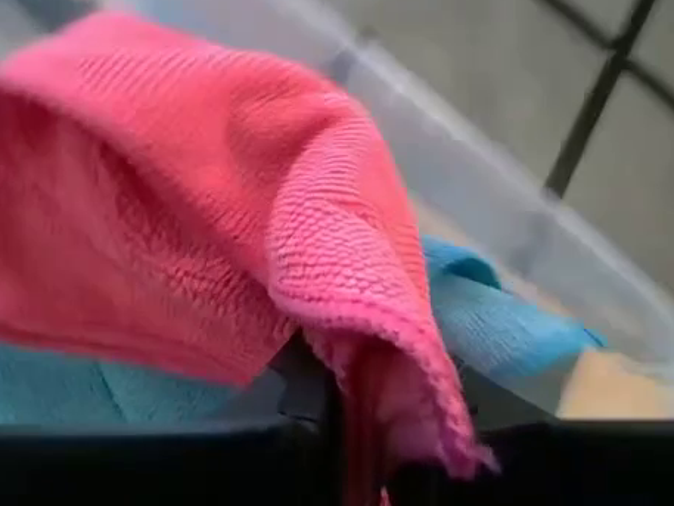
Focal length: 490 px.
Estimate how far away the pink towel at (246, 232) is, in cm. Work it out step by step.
Real size ≈ 8.6 cm
Endpoints: (189, 373), (312, 73)
Apparent size = √((312 - 189)² + (373 - 73)²) = 324 px
Distance = focal length · real size / apparent size = 490 · 8.6 / 324 = 13.0 cm
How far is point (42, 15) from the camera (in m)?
0.253
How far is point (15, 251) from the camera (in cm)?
13.8
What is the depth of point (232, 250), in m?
0.114
